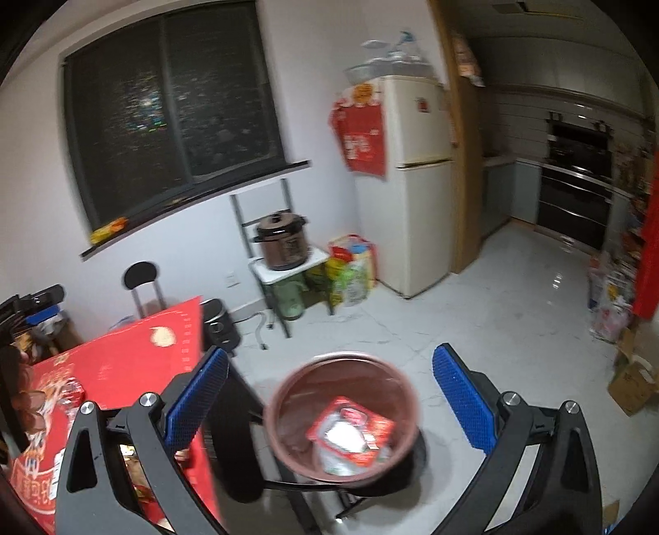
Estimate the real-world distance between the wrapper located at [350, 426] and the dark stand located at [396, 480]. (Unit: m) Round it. 0.20 m
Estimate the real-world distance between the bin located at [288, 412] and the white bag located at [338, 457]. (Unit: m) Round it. 0.14 m
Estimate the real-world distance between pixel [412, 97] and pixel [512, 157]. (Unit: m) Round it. 1.78 m
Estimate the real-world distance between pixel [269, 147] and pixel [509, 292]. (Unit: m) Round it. 1.96 m
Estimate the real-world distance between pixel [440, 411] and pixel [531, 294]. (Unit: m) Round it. 1.17 m
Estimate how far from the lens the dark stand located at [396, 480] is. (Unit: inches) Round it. 17 in
